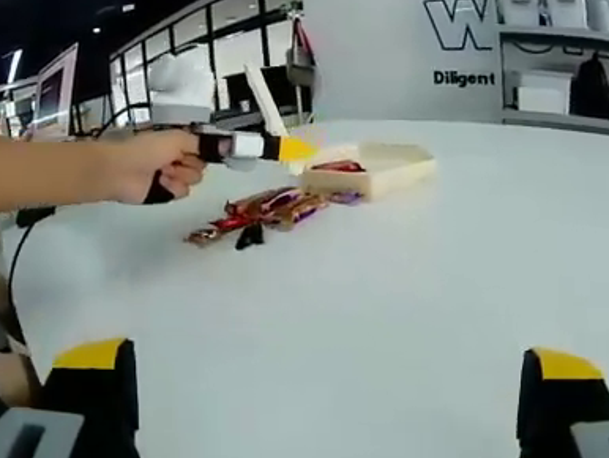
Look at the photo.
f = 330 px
closer one? the spot at pixel 224,414 / the spot at pixel 369,201
Use a full sentence.

In this photo, of the spot at pixel 224,414 and the spot at pixel 369,201, the one closer to the camera is the spot at pixel 224,414.

closer one? the spot at pixel 164,106 / the spot at pixel 425,450
Use a full sentence.

In this photo, of the spot at pixel 164,106 and the spot at pixel 425,450, the one closer to the camera is the spot at pixel 425,450.

closer one? the spot at pixel 193,247 / the spot at pixel 540,176
Use a full sentence.

In this photo, of the spot at pixel 193,247 and the spot at pixel 540,176, the one closer to the camera is the spot at pixel 193,247.

How far does the spot at pixel 84,161 lie from the point of view of this shot? Use a full sentence.

The distance from the camera to the spot at pixel 84,161 is 10 inches.

Determine the distance from the spot at pixel 164,106 to the spot at pixel 369,201. Use a full sentence.

distance from the spot at pixel 164,106 to the spot at pixel 369,201 is roughly 10 inches

So how far is the spot at pixel 224,414 from the spot at pixel 425,450? Use a full sentence.

From the spot at pixel 224,414 to the spot at pixel 425,450 it is 4 inches.

